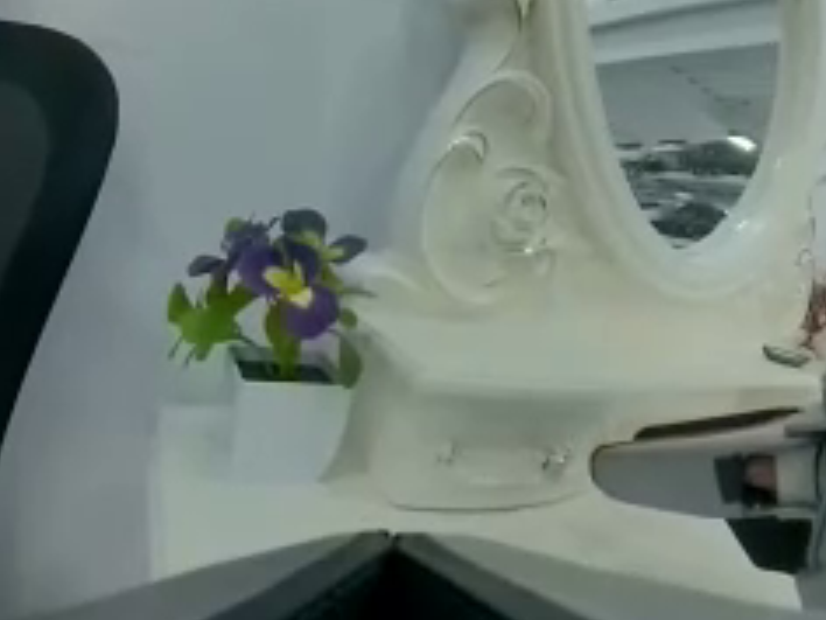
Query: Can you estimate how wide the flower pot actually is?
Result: 6.0 centimeters
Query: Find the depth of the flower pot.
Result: 28.4 centimeters
